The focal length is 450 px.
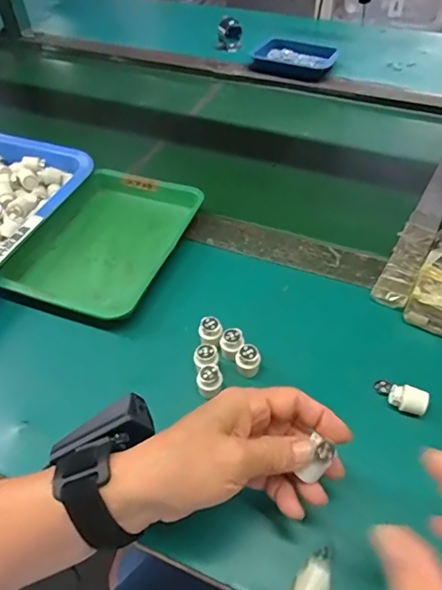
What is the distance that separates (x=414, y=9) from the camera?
6.638ft

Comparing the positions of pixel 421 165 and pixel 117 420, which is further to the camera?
pixel 421 165

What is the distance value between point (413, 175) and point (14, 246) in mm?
507

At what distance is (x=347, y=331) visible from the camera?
0.437m

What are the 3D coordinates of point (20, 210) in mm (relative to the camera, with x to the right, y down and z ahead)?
(-233, -98, 521)

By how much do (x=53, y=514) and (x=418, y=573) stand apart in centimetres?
19.1

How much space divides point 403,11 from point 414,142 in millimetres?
1730

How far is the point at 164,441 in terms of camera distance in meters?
0.268

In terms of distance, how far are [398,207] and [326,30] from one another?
0.653 m

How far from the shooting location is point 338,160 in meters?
0.654

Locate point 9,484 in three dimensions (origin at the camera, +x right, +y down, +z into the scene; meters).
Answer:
(-0.129, 0.116, 0.274)

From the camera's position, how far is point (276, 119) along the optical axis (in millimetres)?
770

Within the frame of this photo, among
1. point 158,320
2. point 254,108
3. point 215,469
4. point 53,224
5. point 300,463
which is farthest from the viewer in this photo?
point 254,108

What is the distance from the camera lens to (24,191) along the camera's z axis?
558mm

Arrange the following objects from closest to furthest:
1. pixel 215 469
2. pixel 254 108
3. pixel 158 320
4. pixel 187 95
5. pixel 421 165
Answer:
1. pixel 215 469
2. pixel 158 320
3. pixel 421 165
4. pixel 254 108
5. pixel 187 95

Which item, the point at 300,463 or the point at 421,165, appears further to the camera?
the point at 421,165

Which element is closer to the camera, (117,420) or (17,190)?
(117,420)

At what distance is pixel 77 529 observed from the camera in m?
0.258

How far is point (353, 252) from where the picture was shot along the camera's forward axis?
51.1cm

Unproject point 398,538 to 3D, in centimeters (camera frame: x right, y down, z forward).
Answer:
(7.8, 10.6, 19.7)

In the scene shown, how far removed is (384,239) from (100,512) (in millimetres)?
488

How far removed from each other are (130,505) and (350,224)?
48.4cm

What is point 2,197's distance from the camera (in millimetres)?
533
